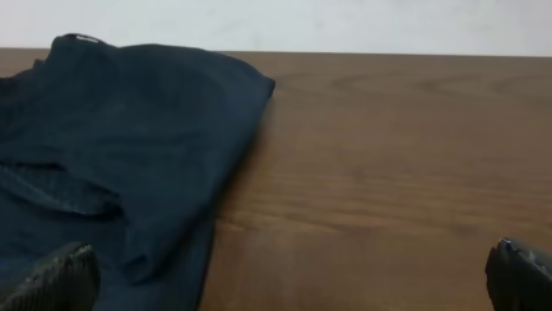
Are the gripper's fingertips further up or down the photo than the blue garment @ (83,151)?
Down.

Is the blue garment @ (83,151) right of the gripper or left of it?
Left.

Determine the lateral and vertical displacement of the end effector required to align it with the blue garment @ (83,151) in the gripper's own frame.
0.144 meters to the left / 0.073 meters down.

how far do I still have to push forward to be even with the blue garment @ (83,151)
0.170 meters.

